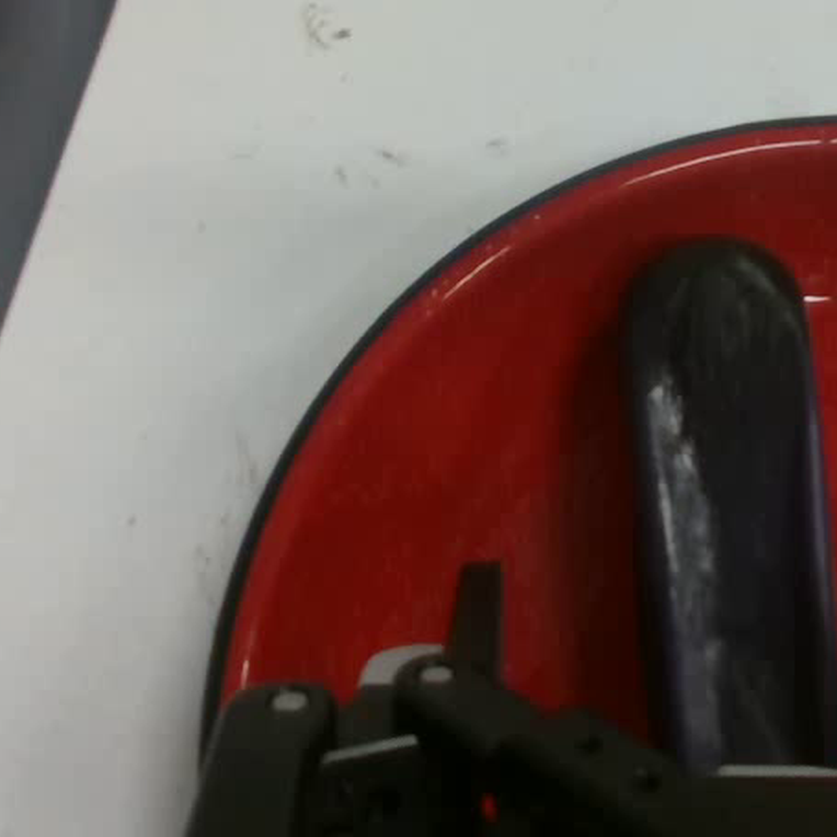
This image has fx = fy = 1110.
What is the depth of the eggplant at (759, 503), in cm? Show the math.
Actual size ≈ 3.4 cm
Opposite edges: (641, 514), (824, 498)
Apparent size = √((824 − 641)² + (514 − 498)²) = 184 px
Distance from the camera = focal length × actual size / apparent size = 1110 × 3.4 / 184 = 20.5 cm
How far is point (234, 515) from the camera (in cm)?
24.3
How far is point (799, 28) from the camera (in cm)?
28.9
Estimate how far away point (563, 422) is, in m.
0.240
